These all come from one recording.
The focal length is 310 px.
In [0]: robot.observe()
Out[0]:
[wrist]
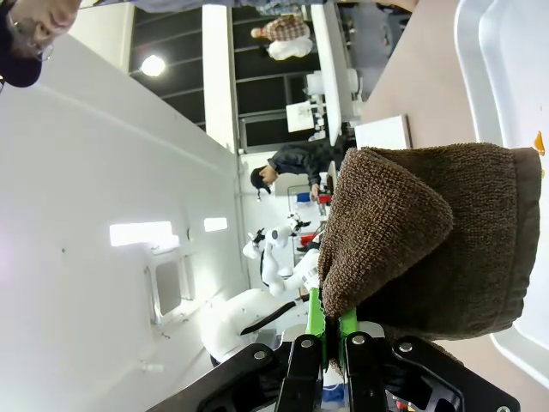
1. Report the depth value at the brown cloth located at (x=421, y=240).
0.1 metres
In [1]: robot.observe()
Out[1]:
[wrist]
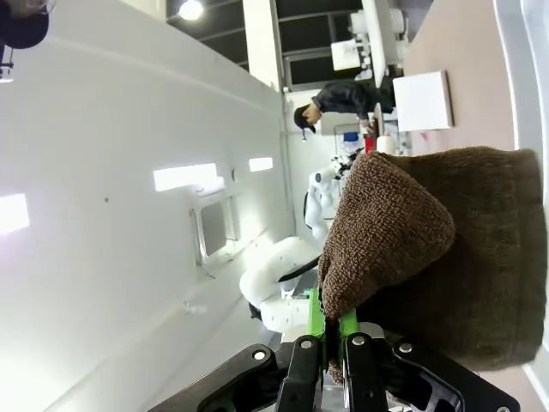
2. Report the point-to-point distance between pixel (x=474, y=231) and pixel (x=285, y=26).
6.6 metres
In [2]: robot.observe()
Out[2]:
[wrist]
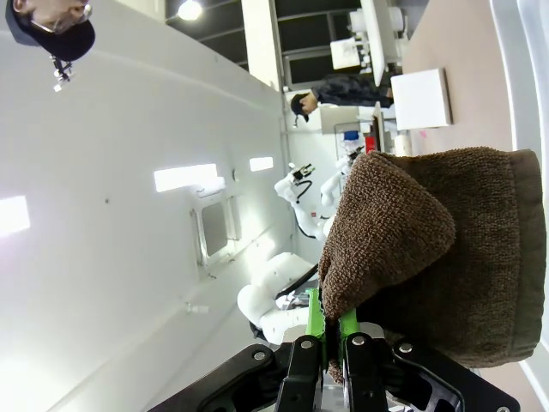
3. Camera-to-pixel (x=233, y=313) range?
3.7 metres
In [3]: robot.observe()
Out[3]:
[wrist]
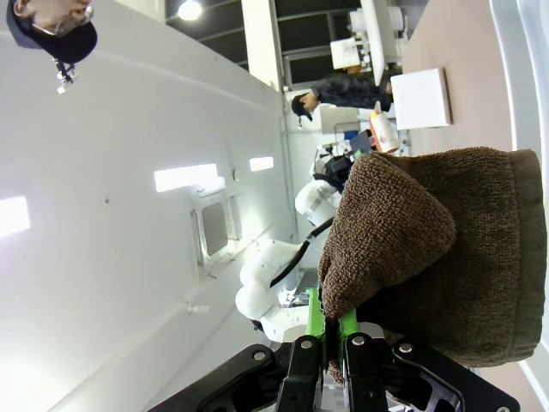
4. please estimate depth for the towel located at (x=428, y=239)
0.1 metres
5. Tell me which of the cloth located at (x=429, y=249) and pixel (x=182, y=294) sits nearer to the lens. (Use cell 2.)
the cloth located at (x=429, y=249)
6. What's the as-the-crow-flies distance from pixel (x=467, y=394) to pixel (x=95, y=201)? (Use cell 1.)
2.2 metres
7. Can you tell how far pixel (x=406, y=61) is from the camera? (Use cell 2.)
0.8 metres
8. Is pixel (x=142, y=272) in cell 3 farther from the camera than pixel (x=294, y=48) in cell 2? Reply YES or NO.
NO
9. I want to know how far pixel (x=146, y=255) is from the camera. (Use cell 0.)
2.9 metres
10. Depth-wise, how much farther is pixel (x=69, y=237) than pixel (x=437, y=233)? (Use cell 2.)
1.6 metres
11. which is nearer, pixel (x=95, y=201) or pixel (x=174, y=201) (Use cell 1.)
pixel (x=95, y=201)
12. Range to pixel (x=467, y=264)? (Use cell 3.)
0.1 metres
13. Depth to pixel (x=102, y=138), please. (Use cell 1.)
2.0 metres
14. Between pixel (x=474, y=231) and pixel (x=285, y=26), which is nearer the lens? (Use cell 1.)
pixel (x=474, y=231)
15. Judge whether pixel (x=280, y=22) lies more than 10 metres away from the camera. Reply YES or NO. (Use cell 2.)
NO
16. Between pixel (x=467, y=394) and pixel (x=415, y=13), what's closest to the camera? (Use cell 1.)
pixel (x=467, y=394)
